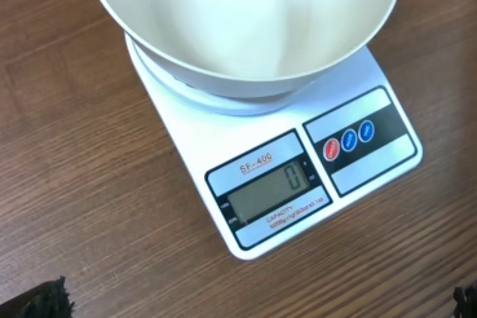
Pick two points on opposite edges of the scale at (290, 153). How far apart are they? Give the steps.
True span ≈ 14.8 cm
Opposite edges: (180, 152), (368, 52)
Apparent span = √((368 − 180)² + (152 − 52)²) = 213 px
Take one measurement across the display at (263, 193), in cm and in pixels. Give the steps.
True span ≈ 5.1 cm
Opposite edges: (234, 210), (303, 172)
Apparent span = √((303 − 234)² + (210 − 172)²) = 79 px
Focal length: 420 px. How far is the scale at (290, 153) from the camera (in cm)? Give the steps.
Depth = focal length × true span / apparent span = 420 × 14.8 / 213 = 29.2 cm
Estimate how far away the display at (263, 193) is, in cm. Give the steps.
Depth = focal length × true span / apparent span = 420 × 5.1 / 79 = 27.1 cm
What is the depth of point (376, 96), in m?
0.292
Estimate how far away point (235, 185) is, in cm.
26.5
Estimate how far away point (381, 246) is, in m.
0.292
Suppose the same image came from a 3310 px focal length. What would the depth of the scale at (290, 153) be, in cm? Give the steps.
Depth = focal length × true span / apparent span = 3310 × 14.8 / 213 = 230.0 cm
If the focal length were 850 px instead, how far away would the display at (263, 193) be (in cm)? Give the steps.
Depth = focal length × true span / apparent span = 850 × 5.1 / 79 = 54.9 cm
